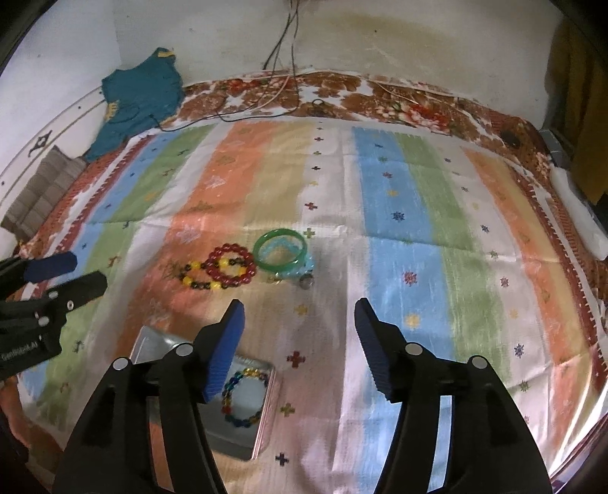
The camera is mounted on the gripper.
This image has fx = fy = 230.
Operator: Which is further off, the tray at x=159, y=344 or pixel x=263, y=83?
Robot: Pixel x=263, y=83
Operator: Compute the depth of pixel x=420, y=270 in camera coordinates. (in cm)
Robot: 29.0 cm
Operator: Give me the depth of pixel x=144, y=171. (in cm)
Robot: 45.3 cm
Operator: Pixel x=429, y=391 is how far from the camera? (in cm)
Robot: 5.5 cm
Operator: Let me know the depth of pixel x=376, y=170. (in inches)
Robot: 16.7 in
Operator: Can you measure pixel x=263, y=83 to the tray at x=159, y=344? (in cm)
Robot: 89.7 cm
